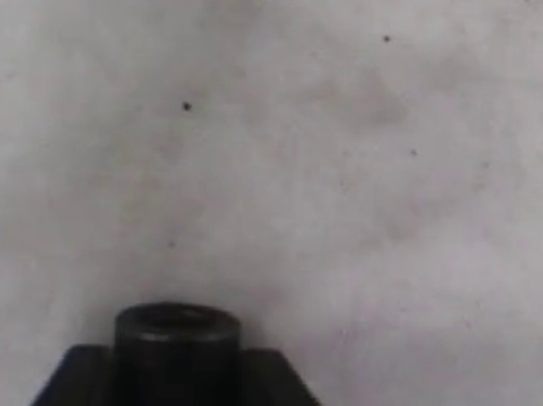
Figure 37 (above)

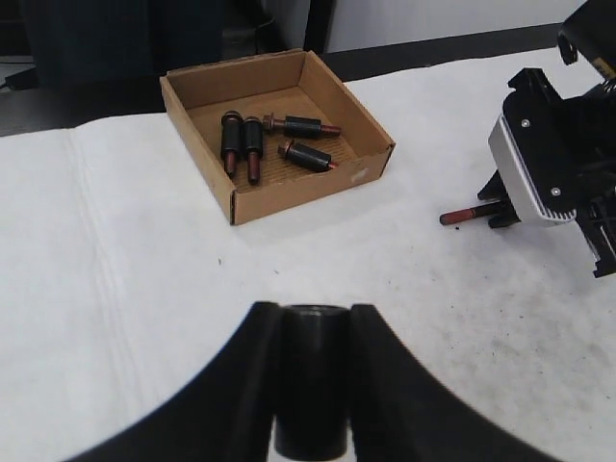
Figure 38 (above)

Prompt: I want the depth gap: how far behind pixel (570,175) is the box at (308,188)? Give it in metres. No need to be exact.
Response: 0.10 m

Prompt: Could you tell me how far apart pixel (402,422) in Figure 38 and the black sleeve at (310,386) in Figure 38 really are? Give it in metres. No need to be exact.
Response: 0.04 m

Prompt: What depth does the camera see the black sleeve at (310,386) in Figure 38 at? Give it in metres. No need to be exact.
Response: 0.11 m

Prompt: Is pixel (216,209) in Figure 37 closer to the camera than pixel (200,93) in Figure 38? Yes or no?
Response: Yes

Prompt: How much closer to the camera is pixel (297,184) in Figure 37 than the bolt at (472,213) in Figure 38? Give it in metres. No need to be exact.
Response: 0.29 m

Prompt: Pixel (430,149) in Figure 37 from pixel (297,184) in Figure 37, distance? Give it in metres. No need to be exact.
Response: 0.02 m

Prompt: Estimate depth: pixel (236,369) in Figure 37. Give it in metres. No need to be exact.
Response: 0.11 m

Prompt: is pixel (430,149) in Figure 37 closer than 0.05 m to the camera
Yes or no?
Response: No

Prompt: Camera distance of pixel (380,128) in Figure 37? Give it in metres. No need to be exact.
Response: 0.13 m

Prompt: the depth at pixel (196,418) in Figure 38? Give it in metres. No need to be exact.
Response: 0.07 m

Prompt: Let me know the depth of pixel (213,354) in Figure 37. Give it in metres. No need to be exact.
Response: 0.11 m

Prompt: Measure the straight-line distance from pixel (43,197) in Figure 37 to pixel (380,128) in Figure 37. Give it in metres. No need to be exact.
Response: 0.05 m

